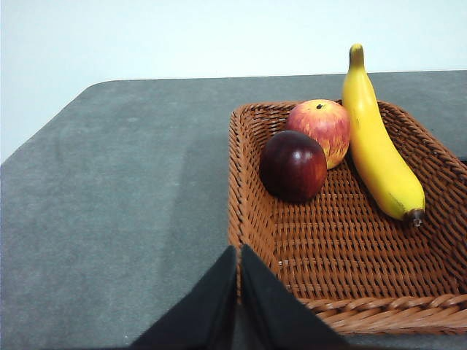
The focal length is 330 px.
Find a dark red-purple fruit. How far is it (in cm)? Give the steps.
Pixel: (292, 160)
Opposite edges: (293, 130), (293, 201)
Apparent size = 201 - 130 = 71 px
True size: about 6.6 cm
Depth = focal length * true size / apparent size = 330 * 6.6 / 71 = 30.7 cm
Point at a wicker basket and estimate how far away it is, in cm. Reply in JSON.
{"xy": [373, 273], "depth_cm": 25.1}
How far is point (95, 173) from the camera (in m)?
0.393
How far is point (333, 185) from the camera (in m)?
0.346
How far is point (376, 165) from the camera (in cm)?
31.5
